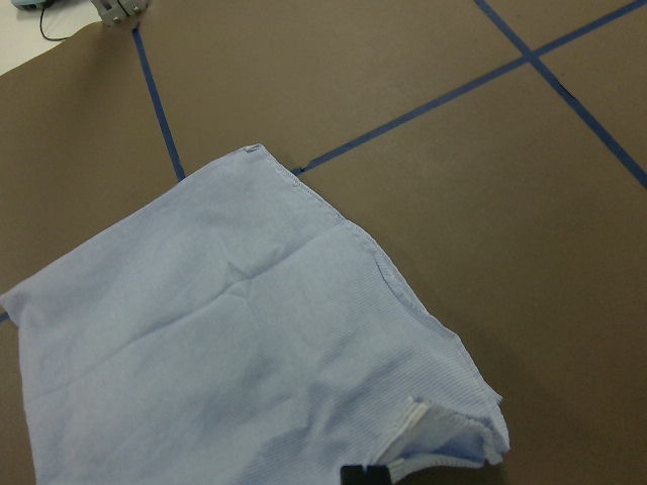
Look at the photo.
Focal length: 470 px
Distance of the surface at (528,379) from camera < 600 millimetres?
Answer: Yes.
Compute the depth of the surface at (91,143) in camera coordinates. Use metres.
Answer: I'd say 0.590 metres.
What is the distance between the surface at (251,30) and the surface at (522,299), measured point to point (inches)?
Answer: About 18.4 inches, straight-line.
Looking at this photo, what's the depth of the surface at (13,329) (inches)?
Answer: Around 19.6 inches.
